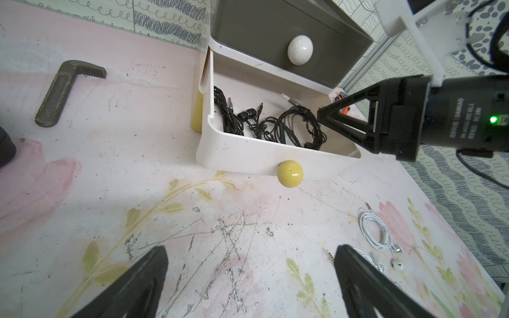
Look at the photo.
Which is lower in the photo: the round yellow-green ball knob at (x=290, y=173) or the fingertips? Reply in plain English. The fingertips are lower in the photo.
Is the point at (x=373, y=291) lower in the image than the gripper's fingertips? Yes.
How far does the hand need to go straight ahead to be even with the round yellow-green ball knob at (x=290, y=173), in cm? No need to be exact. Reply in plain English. Along the tool axis, the round yellow-green ball knob at (x=290, y=173) sits beyond the tool tip by 10 cm.
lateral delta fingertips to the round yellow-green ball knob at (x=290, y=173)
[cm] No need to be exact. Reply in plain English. I need to move sideways to line up with the round yellow-green ball knob at (x=290, y=173), and the move is 4 cm right.
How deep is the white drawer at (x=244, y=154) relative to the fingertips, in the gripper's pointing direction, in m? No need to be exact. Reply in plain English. Along where the gripper points, the separation between its tips and the white drawer at (x=244, y=154) is 0.10 m.
